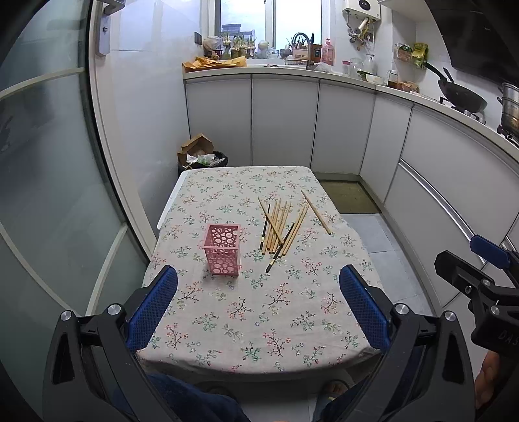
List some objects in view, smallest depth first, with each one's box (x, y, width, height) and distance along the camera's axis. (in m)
1. pink plastic basket: [202, 224, 38, 52]; 0.486 m
2. brown paper bag: [182, 56, 65, 16]; 1.045 m
3. black trash bin: [178, 151, 50, 26]; 1.088 m
4. cardboard box: [177, 133, 37, 34]; 1.091 m
5. cardboard box: [310, 44, 12, 19]; 1.216 m
6. pink soap bottle: [321, 38, 13, 28]; 1.239 m
7. green floor mat: [320, 180, 60, 34]; 1.290 m

